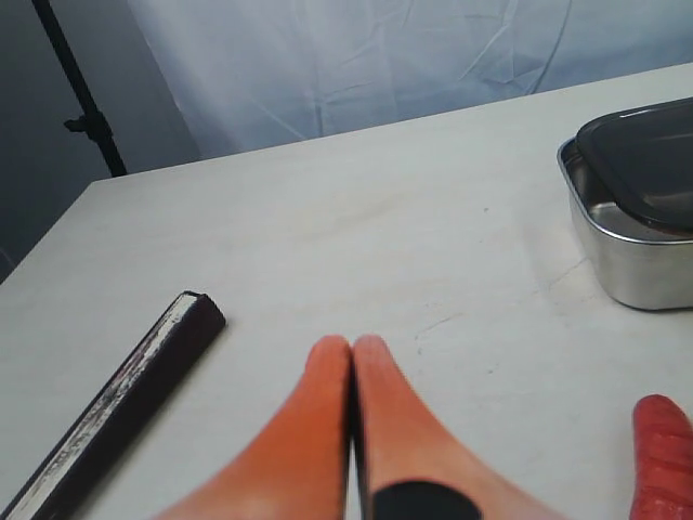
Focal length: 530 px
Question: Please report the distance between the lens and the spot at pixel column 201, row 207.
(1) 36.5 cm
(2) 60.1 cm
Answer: 2

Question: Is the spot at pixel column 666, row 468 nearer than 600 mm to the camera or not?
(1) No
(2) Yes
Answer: 2

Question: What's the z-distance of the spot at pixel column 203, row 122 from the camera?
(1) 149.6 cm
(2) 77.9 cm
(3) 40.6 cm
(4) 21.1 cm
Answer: 2

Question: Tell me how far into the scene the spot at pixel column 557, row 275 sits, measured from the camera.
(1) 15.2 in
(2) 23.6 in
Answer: 1

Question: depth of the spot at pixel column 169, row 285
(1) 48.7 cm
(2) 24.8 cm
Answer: 1

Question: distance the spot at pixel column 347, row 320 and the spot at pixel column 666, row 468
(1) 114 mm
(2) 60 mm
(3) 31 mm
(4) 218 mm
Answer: 4

